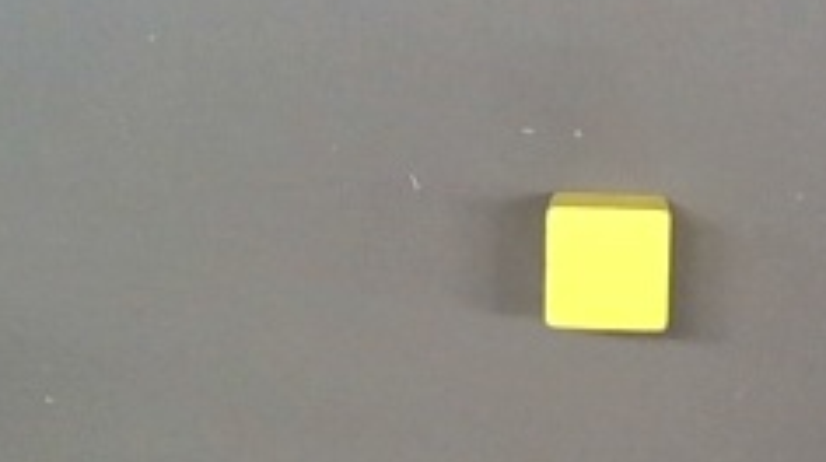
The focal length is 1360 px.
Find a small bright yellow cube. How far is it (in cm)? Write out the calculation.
Location: (603, 236)
Edge pixels: (609, 197), (609, 330)
Size in pixels = 330 - 197 = 133 px
Physical size ≈ 5.3 cm
Depth = focal length × physical size / size in pixels = 1360 × 5.3 / 133 = 54.2 cm
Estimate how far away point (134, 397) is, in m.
0.60
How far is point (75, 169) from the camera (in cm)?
59.3
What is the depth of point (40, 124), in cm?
59.1
